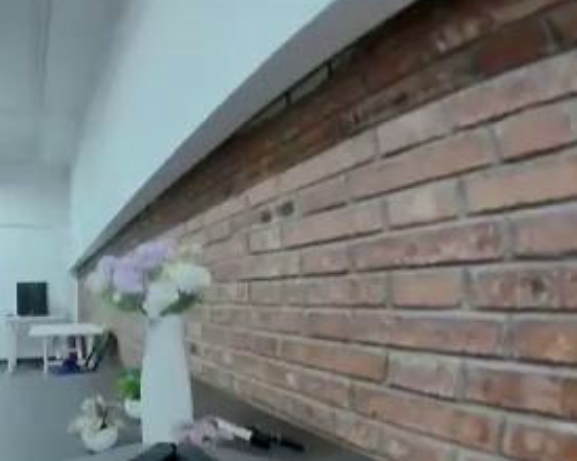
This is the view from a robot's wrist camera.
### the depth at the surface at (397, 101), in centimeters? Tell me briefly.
From the lens, the surface at (397, 101) is about 52.0 cm away.

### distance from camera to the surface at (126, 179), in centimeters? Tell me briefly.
In camera coordinates, the surface at (126, 179) has a depth of 123.3 cm.

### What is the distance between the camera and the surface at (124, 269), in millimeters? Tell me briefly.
In this image, the depth of the surface at (124, 269) is roughly 444 mm.

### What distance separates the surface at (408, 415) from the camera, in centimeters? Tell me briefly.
In this image, the depth of the surface at (408, 415) is roughly 43.7 cm.

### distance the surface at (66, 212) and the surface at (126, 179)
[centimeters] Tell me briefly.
Measured point to point, the surface at (66, 212) and the surface at (126, 179) are 351.7 cm apart.

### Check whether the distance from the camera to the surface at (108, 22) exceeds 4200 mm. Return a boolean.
false

